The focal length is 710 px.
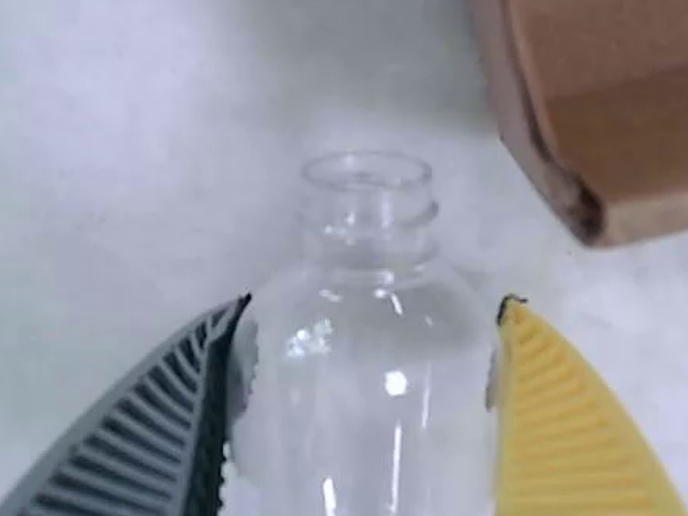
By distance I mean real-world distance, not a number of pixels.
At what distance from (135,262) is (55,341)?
24 mm

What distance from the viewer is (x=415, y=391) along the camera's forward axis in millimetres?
126

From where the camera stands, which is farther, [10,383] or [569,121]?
[10,383]

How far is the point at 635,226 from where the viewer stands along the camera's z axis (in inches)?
2.55

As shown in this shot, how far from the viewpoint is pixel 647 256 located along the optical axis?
4.90 inches

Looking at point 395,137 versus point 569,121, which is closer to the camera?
point 569,121

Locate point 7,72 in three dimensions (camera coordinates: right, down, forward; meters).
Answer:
(-0.059, -0.033, 0.123)

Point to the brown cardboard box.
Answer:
(677, 134)

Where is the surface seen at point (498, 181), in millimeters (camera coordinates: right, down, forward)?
(27, -13, 122)

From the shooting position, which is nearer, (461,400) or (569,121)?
(569,121)

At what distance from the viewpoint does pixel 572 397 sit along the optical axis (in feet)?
0.401

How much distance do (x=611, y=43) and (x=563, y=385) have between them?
2.27 inches

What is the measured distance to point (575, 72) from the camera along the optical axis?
0.367 ft

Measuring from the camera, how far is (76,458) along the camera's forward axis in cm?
10.8

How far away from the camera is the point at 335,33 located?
11.6cm

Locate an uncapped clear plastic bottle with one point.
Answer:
[371,402]

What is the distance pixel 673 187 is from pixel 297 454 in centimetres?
8.6

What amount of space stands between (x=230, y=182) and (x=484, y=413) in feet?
0.202

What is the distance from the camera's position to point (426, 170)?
120mm
